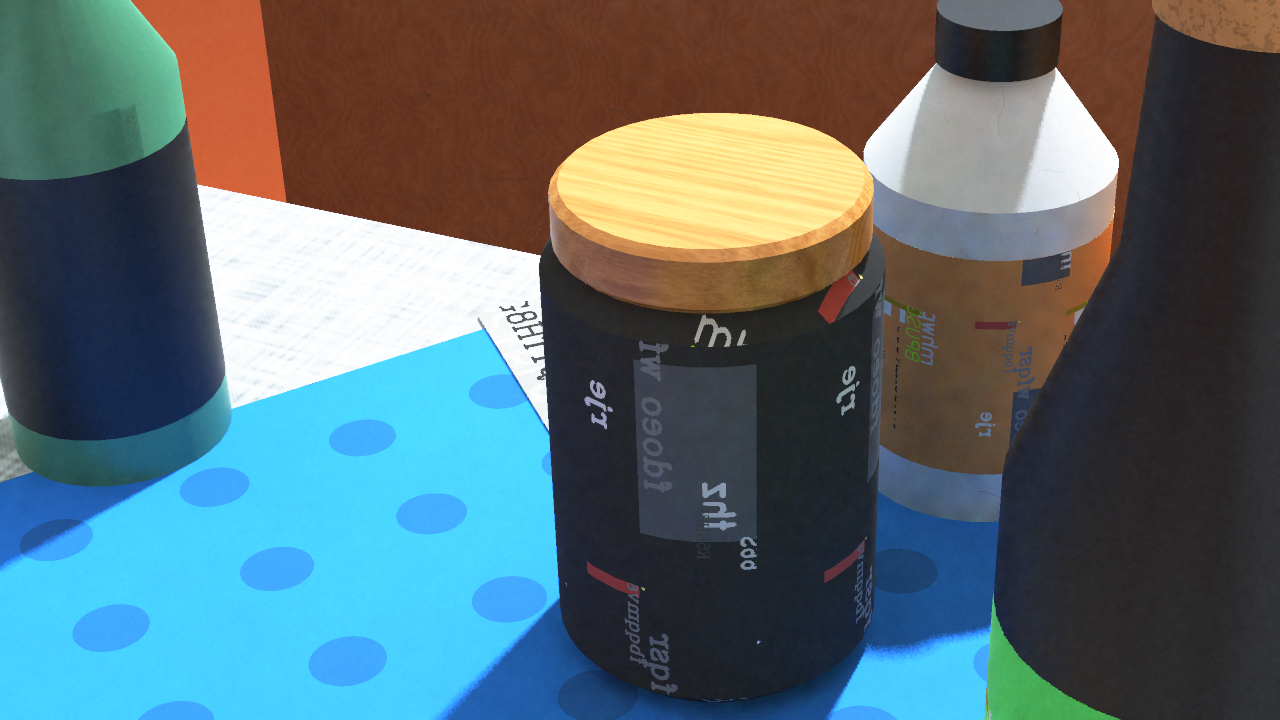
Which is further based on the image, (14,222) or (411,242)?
(411,242)

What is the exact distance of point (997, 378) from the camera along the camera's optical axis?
0.517 metres

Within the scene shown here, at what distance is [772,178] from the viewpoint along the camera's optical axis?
0.446 metres

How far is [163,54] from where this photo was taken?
21.02 inches

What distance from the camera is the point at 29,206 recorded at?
1.714ft

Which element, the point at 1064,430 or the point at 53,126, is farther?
the point at 53,126

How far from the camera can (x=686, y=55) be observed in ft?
2.590

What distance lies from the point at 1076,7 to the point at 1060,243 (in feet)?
0.770

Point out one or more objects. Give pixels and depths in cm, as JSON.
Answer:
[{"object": "jar", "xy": [714, 401], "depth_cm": 43.3}]

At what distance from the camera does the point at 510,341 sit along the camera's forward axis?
2.049ft

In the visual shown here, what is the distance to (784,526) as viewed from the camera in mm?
452

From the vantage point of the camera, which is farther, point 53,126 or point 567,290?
point 53,126

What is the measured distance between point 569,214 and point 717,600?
92 mm

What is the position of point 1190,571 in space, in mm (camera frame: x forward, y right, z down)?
(287, 76, 29)

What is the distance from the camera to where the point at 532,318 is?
0.636 m

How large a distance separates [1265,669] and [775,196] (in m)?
0.176

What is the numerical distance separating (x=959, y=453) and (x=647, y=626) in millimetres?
107

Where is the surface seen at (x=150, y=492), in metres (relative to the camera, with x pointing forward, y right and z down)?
(0.563, -0.132, 0.036)
